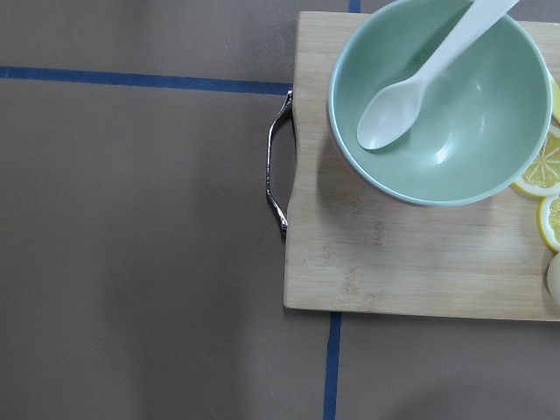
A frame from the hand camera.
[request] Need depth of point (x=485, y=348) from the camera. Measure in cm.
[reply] 32.8 cm
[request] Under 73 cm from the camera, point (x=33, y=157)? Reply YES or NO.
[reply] YES
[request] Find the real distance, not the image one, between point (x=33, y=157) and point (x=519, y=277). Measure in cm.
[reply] 40.8 cm
